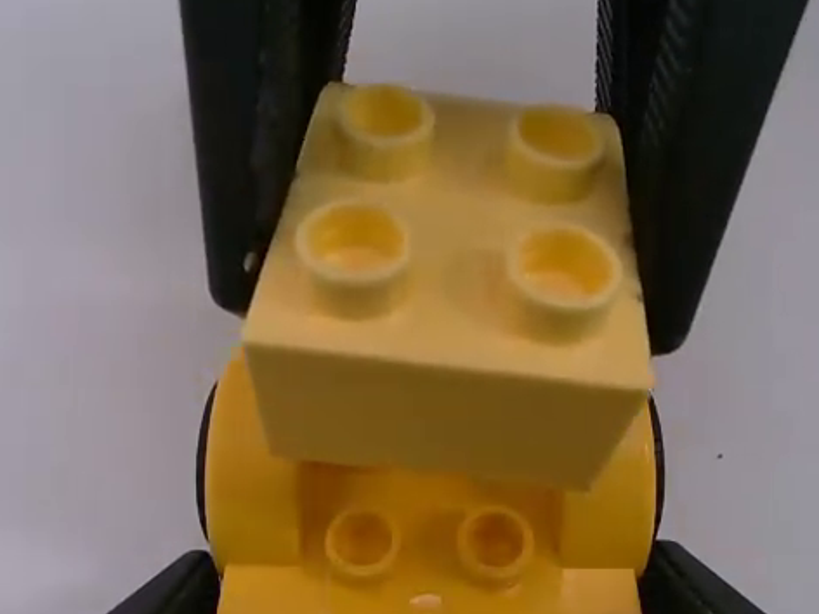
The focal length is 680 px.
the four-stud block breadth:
0.03 m
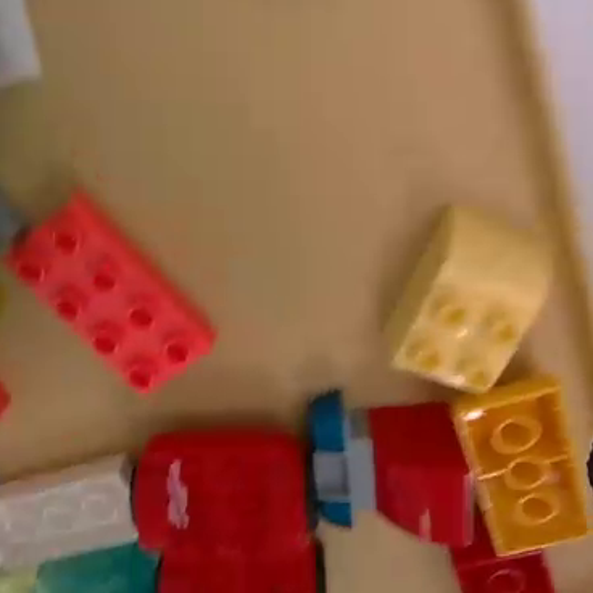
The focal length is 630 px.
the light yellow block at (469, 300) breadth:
0.04 m
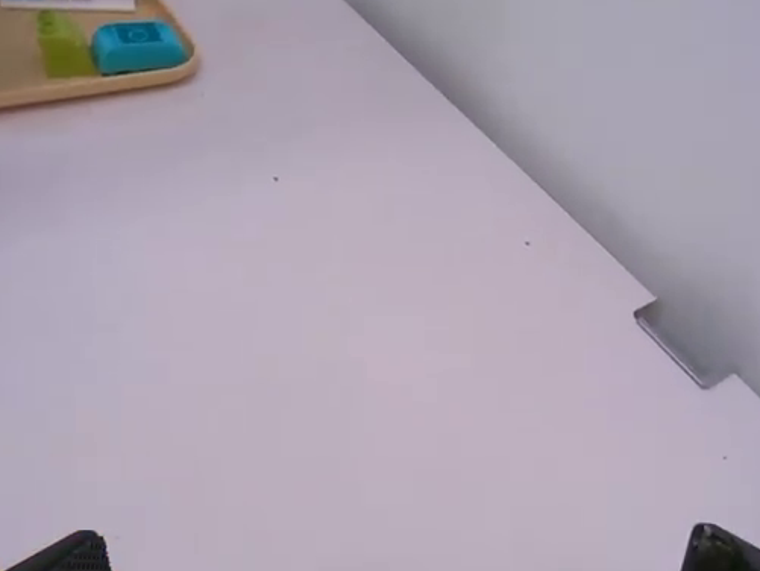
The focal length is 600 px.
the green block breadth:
0.03 m
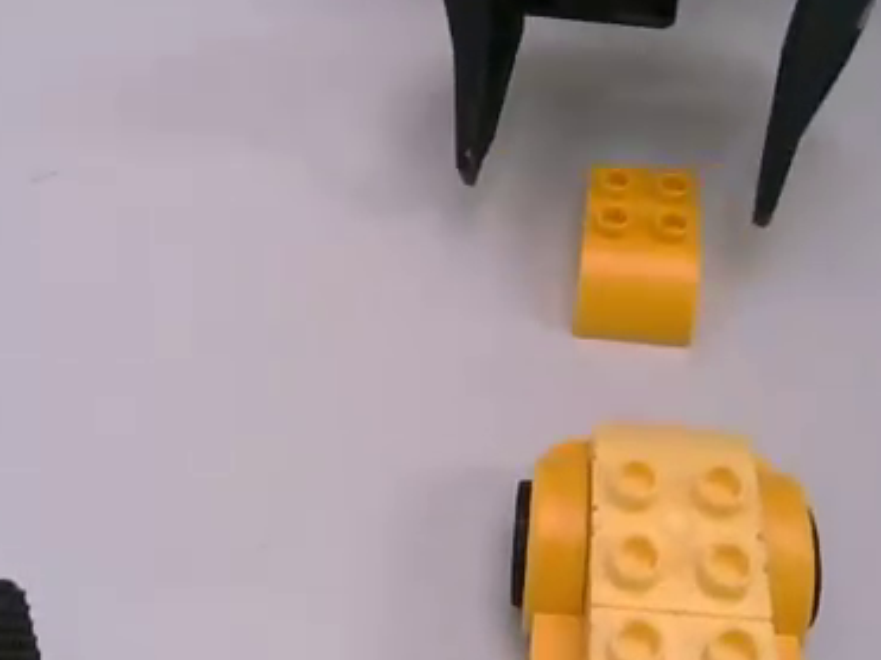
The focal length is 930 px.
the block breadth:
0.03 m
